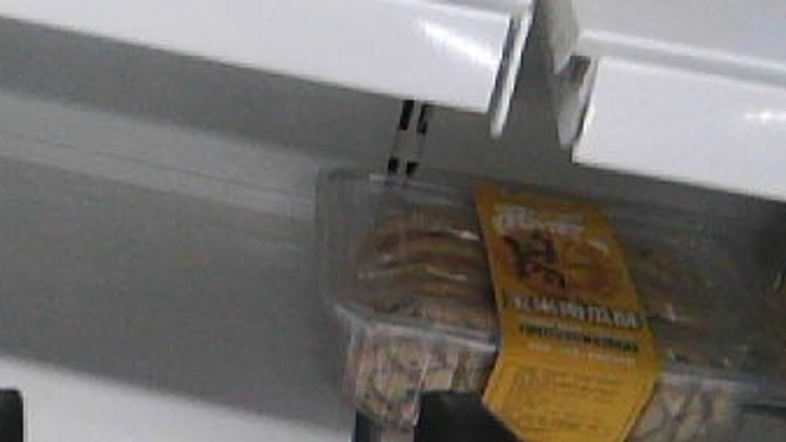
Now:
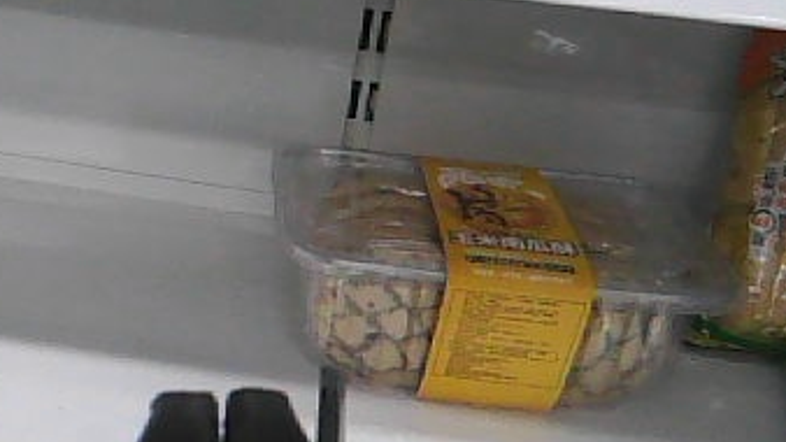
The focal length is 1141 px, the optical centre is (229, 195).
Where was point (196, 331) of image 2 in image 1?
[227, 363]
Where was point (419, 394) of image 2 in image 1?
out of view
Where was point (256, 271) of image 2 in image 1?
[293, 289]
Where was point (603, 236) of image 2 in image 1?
[668, 297]
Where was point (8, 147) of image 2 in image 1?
[39, 134]
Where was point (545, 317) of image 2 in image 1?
[601, 395]
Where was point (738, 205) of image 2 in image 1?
out of view
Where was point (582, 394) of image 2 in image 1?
out of view
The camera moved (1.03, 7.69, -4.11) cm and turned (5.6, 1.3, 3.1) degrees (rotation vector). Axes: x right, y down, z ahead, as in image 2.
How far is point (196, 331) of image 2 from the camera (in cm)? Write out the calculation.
Same point in image 1: (227, 363)
Lens distortion: small
With the camera's turn undone = (227, 363) rotated by (-5.6, -1.3, -3.1) degrees = (213, 480)
Shift in y = 480 − 331 = 149 px
Pixels from centre = 480 − 195 = 285 px
Depth = (focal length × move down − pixels from centre × move ahead) ÷ shift = (1141 × 7.69 − 285 × (-4.11)) ÷ 149 = (8774.29 − (-1171.35)) ÷ 149 = 9945.64 ÷ 149 = 66.7 cm
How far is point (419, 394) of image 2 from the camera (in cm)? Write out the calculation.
Same point in image 1: out of view, so can't triangulate
Estimated depth ≈ 61.5 cm
